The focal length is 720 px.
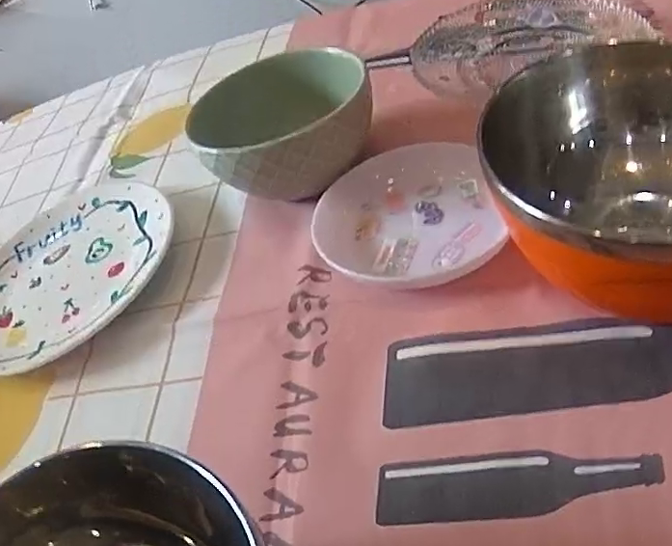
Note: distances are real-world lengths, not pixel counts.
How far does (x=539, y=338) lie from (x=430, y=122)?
166mm

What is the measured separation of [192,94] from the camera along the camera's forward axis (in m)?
0.507

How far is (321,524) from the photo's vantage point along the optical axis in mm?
238

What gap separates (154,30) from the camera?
1552mm

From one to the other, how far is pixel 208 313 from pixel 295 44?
260mm

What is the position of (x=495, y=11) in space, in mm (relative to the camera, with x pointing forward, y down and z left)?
(448, -176, -104)

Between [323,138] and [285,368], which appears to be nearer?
[285,368]

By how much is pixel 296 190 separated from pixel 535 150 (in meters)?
0.128

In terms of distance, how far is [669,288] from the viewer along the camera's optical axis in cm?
21.0

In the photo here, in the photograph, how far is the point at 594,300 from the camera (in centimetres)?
23.4

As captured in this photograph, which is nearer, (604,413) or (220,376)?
(604,413)

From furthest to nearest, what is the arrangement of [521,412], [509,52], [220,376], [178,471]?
[509,52]
[220,376]
[521,412]
[178,471]

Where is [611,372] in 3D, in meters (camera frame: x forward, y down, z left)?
(0.248, 0.033, -0.100)

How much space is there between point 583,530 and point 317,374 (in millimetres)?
123

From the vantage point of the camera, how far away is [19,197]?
495 millimetres

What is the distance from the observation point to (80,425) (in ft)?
1.013

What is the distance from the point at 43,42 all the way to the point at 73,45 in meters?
0.078

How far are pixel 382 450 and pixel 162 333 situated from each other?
0.434 feet

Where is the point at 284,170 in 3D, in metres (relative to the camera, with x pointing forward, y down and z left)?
(0.336, -0.048, 0.023)

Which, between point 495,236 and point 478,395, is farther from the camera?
point 495,236

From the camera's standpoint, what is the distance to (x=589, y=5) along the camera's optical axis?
0.423 meters

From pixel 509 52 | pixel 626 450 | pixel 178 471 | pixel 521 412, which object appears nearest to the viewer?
pixel 178 471

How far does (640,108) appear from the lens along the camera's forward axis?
0.876 ft
